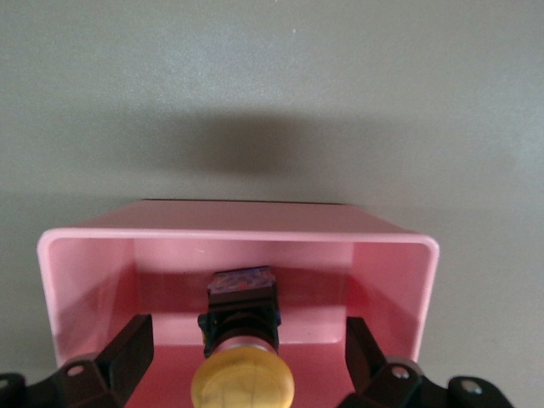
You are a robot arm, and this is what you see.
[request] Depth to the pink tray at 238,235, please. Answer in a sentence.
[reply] The estimated depth of the pink tray at 238,235 from the camera is 11.7 cm.
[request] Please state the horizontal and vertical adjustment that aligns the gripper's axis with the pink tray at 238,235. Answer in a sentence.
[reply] To point right at the pink tray at 238,235, I need to shift 0.2 cm left and 5.4 cm up.
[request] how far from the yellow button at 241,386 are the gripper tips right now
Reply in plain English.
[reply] Straight-line range from the fingertips to the yellow button at 241,386: 4.7 cm.
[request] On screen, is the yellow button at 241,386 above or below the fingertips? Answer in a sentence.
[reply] In the camera image, the yellow button at 241,386 is below the fingertips.
